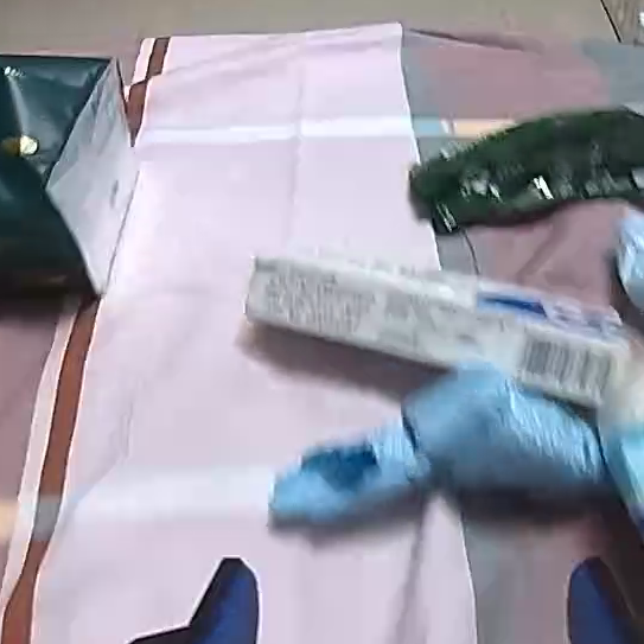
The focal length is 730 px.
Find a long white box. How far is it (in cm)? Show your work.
Location: (428, 323)
Edge pixels: (251, 273), (623, 363)
Span in the image = √((623 - 251)² + (363 - 273)²) = 383 px
Actual span ≈ 13.3 cm
Distance from the camera = focal length × actual span / span in the image = 730 × 13.3 / 383 = 25.3 cm
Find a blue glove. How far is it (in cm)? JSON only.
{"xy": [439, 450], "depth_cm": 22.2}
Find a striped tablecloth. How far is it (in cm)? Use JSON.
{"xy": [297, 164], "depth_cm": 34.0}
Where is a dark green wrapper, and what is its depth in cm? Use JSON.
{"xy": [558, 169], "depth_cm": 32.3}
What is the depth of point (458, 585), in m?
0.22
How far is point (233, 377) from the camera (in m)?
0.26
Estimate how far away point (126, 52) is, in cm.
39.4
